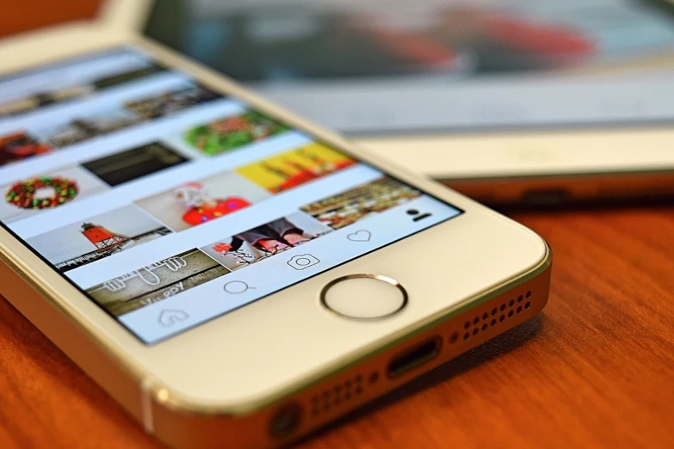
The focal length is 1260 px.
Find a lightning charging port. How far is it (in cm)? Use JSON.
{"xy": [414, 357], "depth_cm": 15.2}
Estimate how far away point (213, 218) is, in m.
0.17
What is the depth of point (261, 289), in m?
0.16
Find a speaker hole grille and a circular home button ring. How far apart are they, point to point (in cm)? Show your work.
Speaker hole grille: pixel (491, 317), depth ≈ 15.7 cm
Circular home button ring: pixel (364, 297), depth ≈ 15.6 cm
Gap in the image plane ≈ 1.6 cm
Depth gap = 15.7 - 15.6 = 0.1 cm
Straight-line distance = √(gap in the image plane² + depth gap²) = √(1.6² + 0.1²) = 1.6 cm
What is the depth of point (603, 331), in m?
0.17
